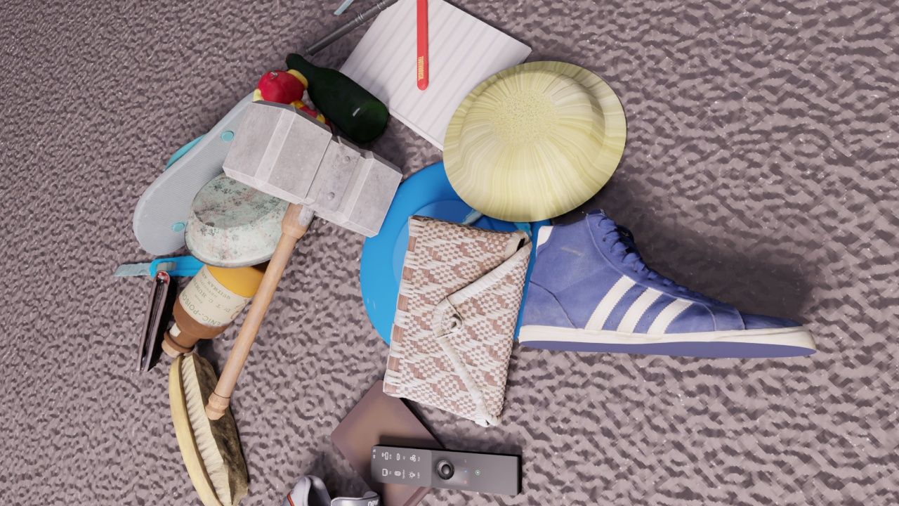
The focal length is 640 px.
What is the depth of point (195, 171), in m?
0.785
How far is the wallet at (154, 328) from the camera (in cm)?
79.5
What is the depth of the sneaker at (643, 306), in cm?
54.1
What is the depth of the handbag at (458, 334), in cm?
60.9
